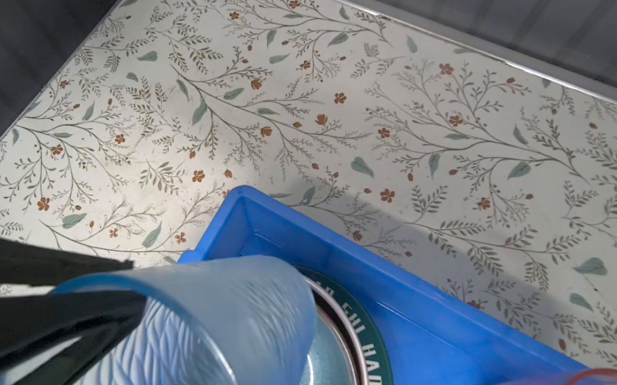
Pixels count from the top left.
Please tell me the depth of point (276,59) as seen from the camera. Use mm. About 523 millimeters.
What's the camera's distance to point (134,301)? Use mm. About 109 millimeters.
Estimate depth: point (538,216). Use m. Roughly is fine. About 0.44 meters.
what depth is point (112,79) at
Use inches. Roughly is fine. About 20 inches.
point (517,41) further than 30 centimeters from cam Yes.
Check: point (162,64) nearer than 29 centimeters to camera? No.
